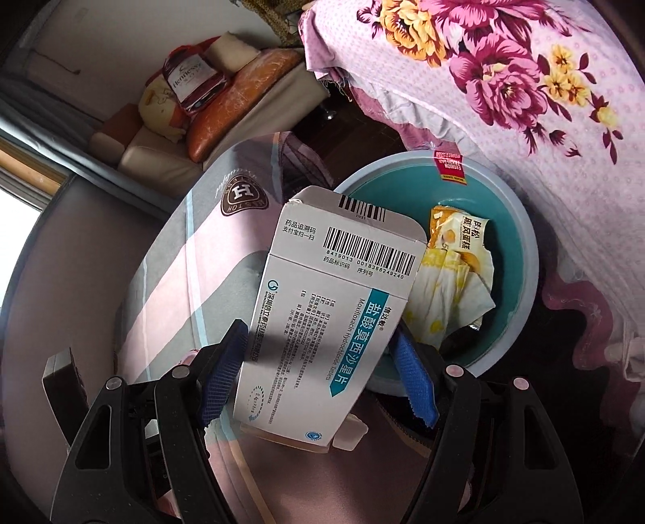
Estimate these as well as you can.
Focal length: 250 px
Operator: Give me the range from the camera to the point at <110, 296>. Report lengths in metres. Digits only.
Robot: 0.621
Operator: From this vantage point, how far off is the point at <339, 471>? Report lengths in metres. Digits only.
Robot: 0.124
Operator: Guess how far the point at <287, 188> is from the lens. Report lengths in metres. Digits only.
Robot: 0.520
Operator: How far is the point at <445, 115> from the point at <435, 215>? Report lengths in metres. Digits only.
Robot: 0.167
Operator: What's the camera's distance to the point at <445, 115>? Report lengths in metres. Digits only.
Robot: 0.287
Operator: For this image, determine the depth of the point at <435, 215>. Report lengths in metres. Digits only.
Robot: 0.275
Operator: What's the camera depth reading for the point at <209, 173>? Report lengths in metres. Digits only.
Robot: 0.396
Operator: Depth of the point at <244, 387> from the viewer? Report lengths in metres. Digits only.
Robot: 0.112
